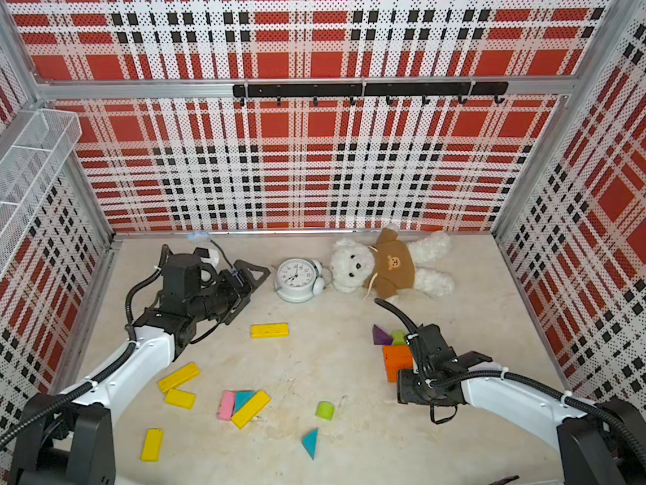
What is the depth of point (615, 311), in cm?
84.3
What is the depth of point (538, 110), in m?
0.977
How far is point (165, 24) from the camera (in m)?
0.825
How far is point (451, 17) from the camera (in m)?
0.821
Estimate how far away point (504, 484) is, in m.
0.655
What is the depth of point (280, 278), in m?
1.071
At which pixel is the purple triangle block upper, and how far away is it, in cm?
(379, 338), 99.7 cm
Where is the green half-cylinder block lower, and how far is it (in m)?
(326, 411), 0.895 m
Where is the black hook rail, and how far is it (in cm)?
(463, 90), 90.6 cm
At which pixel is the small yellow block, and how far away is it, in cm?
(179, 399), 90.7 cm
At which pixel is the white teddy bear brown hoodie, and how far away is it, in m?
(394, 262), 1.063 m
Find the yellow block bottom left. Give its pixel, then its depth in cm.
(153, 440), 85.0 cm
